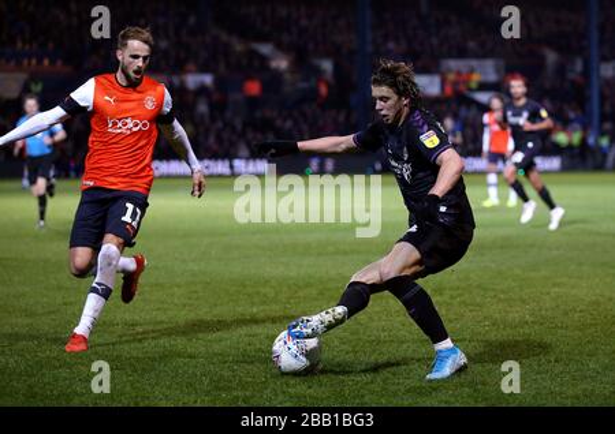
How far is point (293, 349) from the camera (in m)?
14.781
